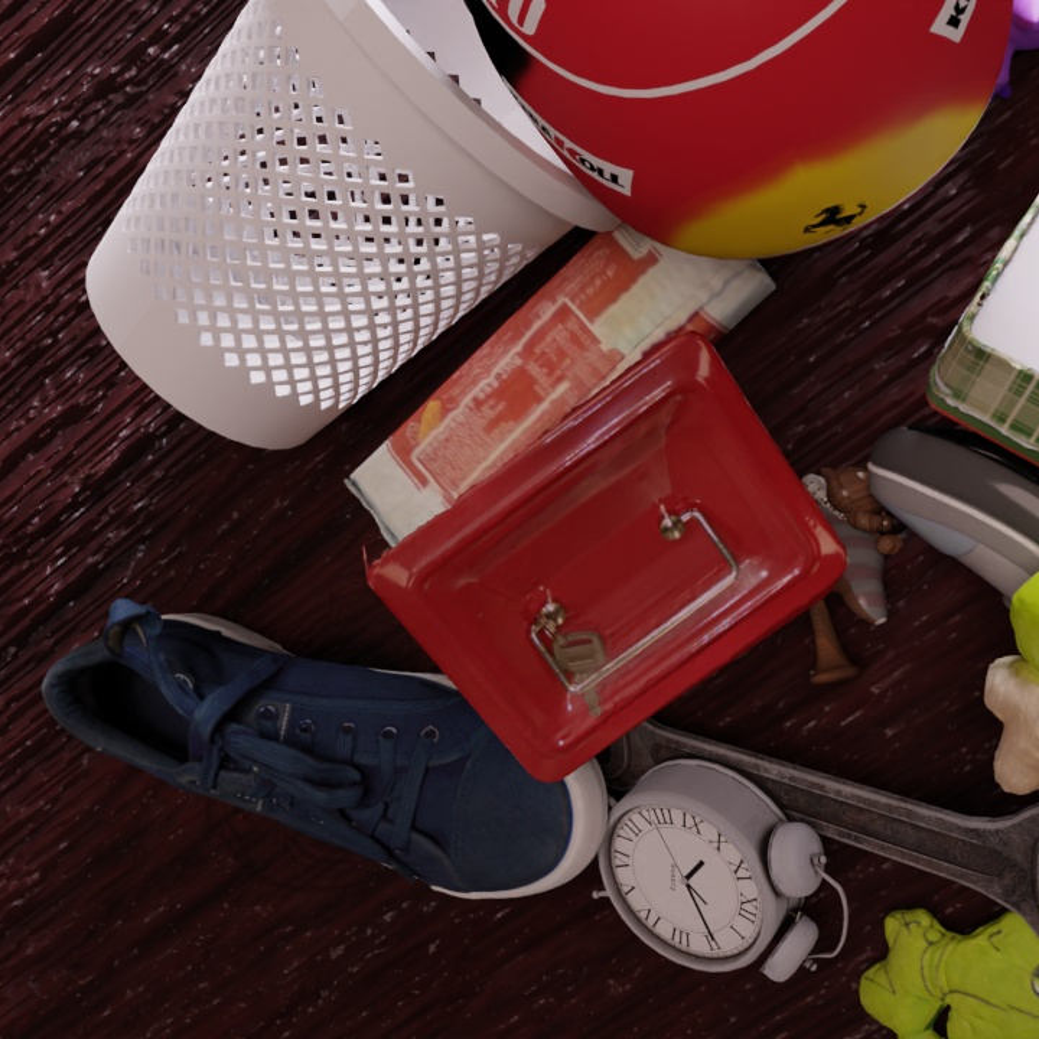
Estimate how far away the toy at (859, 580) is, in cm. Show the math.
Edge pixels: (846, 465), (855, 676)
Physical span ~ 9.6 cm
Span in the image = sqrt((855 - 846)**2 + (676 - 465)**2) = 211 px
Focal length ~ 1320 px
Distance from the camera = focal length * physical span / span in the image = 1320 * 9.6 / 211 = 60.1 cm
